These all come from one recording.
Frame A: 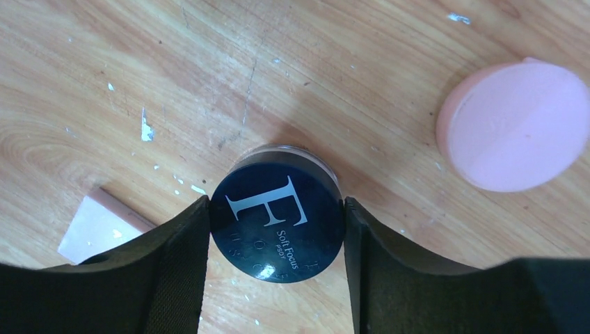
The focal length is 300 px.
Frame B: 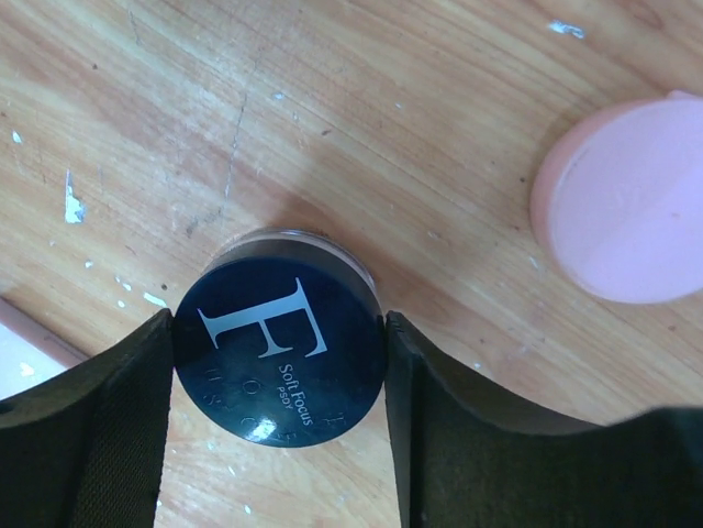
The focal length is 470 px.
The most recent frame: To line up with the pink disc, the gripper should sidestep right.
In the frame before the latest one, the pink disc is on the right.
